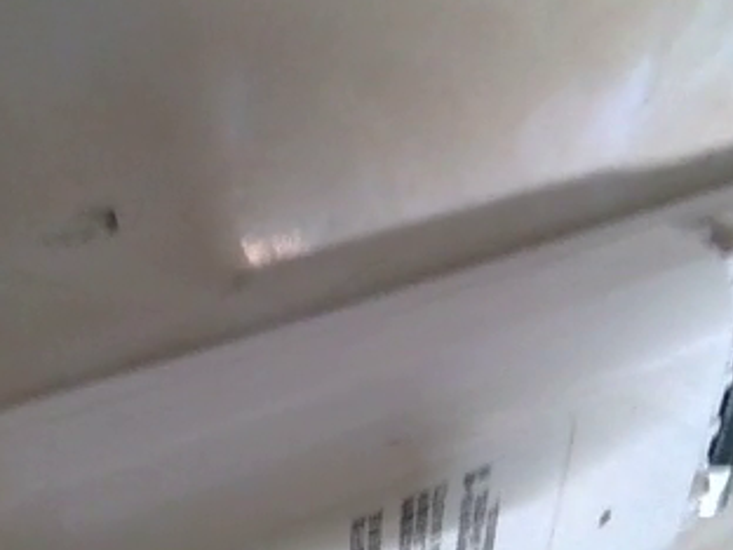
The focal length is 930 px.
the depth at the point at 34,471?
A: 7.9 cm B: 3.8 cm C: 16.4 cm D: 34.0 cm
A
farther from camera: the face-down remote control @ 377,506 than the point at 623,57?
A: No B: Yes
A
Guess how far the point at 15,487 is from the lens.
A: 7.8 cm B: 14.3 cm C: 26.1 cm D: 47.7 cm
A
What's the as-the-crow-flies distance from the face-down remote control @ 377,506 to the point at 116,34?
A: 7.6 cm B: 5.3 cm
B
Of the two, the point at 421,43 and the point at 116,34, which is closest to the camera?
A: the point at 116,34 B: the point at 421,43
A
